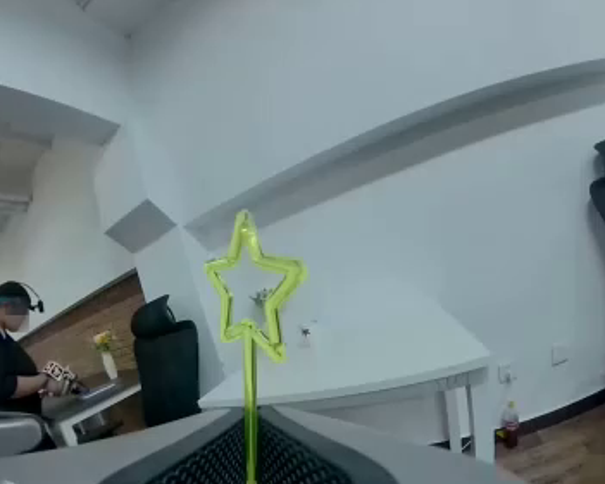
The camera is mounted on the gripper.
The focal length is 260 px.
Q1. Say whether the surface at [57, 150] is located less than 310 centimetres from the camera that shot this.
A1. yes

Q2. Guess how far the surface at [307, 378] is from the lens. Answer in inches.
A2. 26.8 inches

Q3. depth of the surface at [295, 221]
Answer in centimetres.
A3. 124.1 centimetres

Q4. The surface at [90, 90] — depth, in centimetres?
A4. 108.1 centimetres

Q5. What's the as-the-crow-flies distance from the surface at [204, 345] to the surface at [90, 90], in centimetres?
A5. 155.1 centimetres

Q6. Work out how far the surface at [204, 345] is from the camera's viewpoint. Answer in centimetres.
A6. 113.2 centimetres

